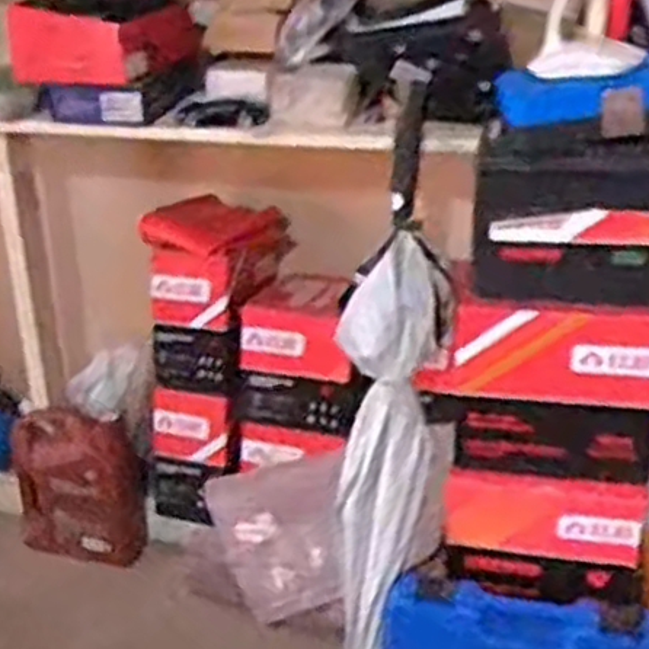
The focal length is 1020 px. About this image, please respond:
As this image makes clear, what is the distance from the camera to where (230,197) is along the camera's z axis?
2216 millimetres

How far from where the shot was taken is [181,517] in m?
1.904

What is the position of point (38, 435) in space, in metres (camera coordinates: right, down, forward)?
(-0.584, 0.228, 2.034)

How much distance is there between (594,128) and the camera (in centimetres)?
125.8

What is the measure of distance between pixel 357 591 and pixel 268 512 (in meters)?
0.329

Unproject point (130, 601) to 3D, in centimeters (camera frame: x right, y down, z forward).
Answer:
(-35.7, 51.1, 184.2)

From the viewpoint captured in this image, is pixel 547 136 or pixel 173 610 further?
pixel 173 610

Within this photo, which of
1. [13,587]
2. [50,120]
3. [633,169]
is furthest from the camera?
[13,587]

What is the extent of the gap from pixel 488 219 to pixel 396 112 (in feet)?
0.773

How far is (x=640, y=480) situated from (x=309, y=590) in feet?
1.925

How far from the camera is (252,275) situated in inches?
71.47

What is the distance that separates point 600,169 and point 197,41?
2.291 ft

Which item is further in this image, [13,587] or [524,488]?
[13,587]

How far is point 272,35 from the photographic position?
5.381 feet

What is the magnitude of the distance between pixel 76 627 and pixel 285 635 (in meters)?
0.396

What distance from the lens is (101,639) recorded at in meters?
1.793

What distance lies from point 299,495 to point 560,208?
0.751 meters

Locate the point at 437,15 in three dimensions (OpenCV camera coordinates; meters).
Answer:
(0.162, -0.453, 1.545)

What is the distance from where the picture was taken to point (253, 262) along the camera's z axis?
1804 mm

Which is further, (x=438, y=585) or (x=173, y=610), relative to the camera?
(x=173, y=610)

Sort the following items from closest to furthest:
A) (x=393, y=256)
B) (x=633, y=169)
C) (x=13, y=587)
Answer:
1. (x=633, y=169)
2. (x=393, y=256)
3. (x=13, y=587)

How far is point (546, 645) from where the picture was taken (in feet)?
4.924

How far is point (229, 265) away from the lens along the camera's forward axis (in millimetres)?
1782
